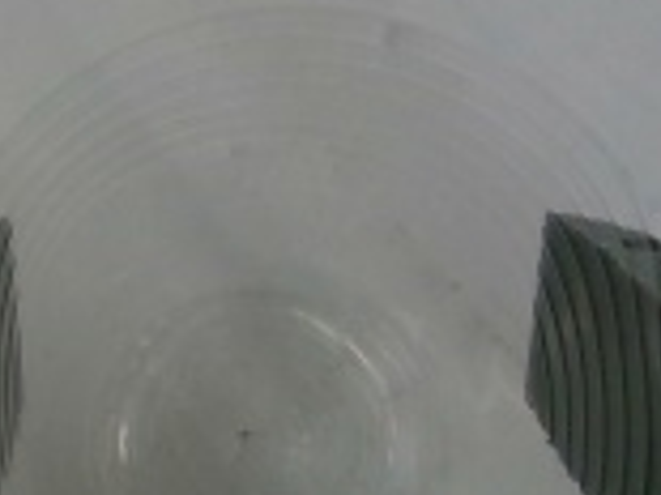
Input: So which is further, point column 134, row 36 or point column 172, row 330?
A: point column 172, row 330
B: point column 134, row 36
Output: B
Input: What depth would a depth sensor at the camera report for point column 530, row 420?
A: 22cm
B: 14cm
Output: B
Input: how far is it point column 172, row 330 to point column 198, row 211
Round it.
Output: 2cm.
Input: Length of the straight line joining point column 530, row 420 and point column 134, row 36?
A: 1cm
B: 9cm
C: 5cm
D: 3cm
Output: B
